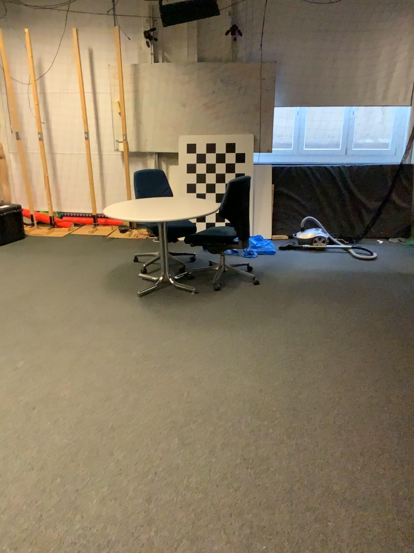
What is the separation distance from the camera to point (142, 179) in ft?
15.5

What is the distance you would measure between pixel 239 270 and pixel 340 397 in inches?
86.1

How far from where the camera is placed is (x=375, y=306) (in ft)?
12.1

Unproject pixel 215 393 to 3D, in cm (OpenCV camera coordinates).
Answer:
(5, 69, 258)

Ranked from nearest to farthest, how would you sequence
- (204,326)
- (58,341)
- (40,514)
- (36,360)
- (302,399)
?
(40,514) → (302,399) → (36,360) → (58,341) → (204,326)

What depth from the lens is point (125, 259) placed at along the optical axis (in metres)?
4.90

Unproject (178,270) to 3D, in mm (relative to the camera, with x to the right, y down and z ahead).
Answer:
(-269, -4, 4547)

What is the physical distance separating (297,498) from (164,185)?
3.49m

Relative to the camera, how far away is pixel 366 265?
4.67 meters

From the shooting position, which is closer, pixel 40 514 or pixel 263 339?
pixel 40 514

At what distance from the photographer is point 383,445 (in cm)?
216

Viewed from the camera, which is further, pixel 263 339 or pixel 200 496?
pixel 263 339

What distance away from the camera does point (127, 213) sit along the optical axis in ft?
12.5

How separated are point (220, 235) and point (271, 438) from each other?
2378 mm

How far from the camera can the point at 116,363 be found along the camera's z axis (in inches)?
114

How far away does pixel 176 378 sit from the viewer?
8.96 ft

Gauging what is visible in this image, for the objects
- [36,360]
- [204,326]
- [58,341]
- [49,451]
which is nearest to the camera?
[49,451]

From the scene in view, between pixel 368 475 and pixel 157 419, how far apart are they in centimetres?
103

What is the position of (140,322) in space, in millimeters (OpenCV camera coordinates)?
(-497, 387, 3461)

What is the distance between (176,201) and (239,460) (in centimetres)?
253

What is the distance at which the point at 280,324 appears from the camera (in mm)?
3414

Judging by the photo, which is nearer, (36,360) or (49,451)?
(49,451)

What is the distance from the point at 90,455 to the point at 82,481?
6.1 inches
